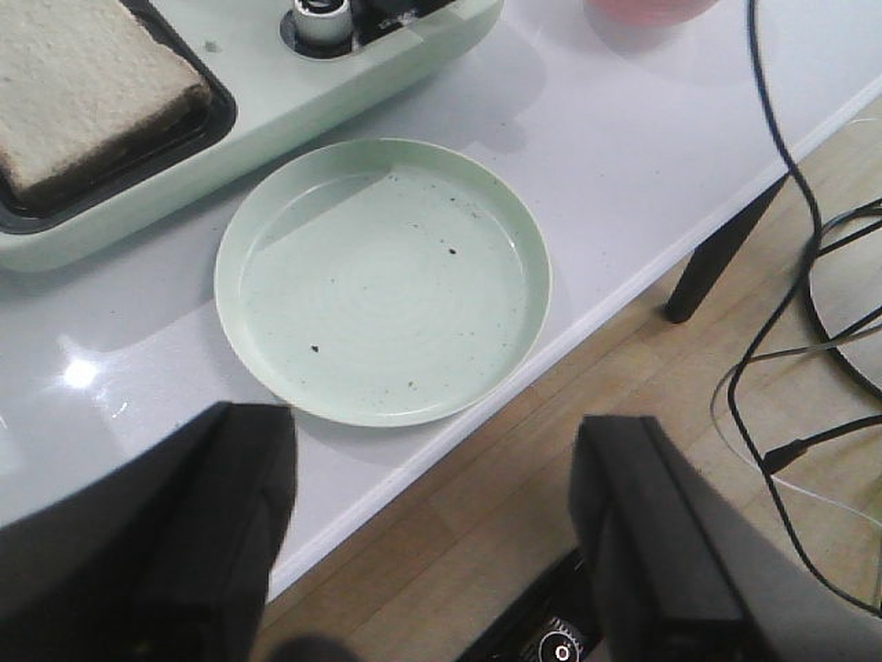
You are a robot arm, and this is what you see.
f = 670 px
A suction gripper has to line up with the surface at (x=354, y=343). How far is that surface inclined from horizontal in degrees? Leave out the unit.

0

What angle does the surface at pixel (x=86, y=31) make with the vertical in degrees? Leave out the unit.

75

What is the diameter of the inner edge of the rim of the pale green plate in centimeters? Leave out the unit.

17

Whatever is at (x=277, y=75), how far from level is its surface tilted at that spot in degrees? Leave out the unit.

1

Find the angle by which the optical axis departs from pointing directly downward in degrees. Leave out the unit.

26

